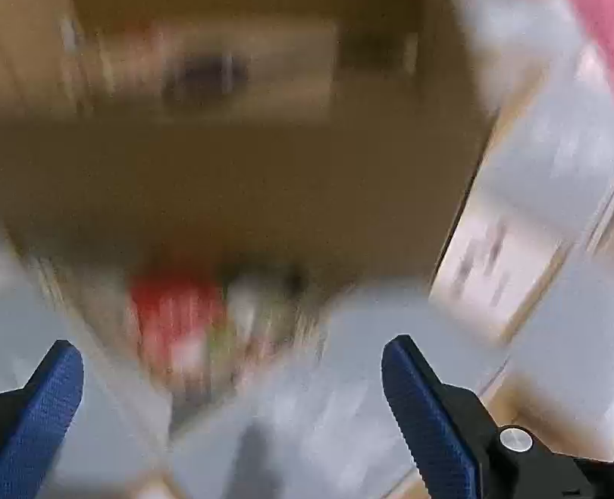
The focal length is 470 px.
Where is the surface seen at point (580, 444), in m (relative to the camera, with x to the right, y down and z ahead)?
(0.121, 0.084, 0.164)

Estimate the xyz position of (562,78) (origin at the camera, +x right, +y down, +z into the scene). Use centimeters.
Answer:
(18.5, -11.5, 27.8)

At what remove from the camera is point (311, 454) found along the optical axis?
0.18 metres

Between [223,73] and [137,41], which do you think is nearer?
[223,73]

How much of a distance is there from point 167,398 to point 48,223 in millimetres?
120

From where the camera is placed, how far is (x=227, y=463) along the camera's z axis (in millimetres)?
175

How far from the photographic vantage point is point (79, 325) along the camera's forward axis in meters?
0.21

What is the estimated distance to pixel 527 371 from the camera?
0.19 metres

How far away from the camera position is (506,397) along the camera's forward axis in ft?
0.60

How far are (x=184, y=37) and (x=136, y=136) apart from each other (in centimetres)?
22.2

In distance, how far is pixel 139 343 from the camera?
0.20 metres

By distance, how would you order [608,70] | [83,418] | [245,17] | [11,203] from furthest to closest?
1. [245,17]
2. [608,70]
3. [11,203]
4. [83,418]

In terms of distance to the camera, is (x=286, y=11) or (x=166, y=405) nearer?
(x=166, y=405)

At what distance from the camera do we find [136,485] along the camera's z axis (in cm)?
16.9

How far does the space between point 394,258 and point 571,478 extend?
0.15m

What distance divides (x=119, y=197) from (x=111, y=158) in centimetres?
2.7

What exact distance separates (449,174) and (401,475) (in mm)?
117

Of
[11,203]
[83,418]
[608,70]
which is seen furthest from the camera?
[608,70]

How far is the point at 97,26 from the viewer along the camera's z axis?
34.6cm

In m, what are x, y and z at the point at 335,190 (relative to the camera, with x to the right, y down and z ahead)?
(0.011, -0.022, 0.172)

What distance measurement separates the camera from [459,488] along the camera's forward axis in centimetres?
7.2

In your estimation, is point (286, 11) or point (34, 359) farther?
point (286, 11)

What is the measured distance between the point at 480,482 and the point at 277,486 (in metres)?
0.12
